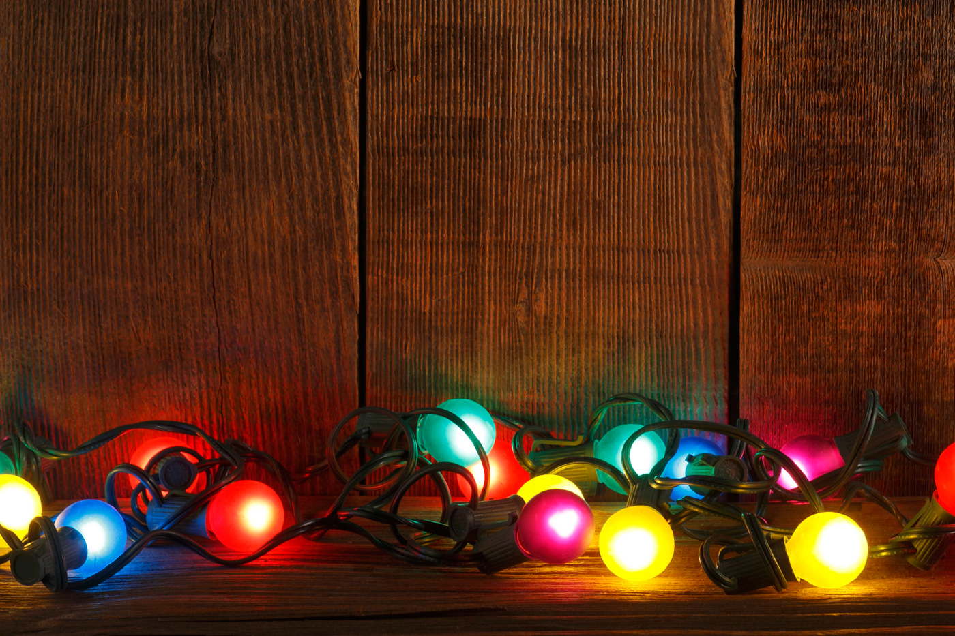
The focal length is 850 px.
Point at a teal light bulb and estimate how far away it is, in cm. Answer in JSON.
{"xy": [453, 435], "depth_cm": 36.9}
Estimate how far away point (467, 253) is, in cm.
41.0
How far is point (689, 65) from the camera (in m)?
0.404
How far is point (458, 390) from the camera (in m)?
0.414
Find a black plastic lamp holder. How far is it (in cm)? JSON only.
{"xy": [757, 568], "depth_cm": 31.5}
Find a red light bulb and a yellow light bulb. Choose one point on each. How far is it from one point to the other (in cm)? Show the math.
Red light bulb: at (555, 527), depth ≈ 31.9 cm
Yellow light bulb: at (827, 550), depth ≈ 31.0 cm
Difference across the image ≈ 9.9 cm
Depth difference = 31.9 - 31.0 = 0.9 cm
Total distance = √(difference across the image² + depth difference²) = √(9.9² + 0.9²) = 9.9 cm
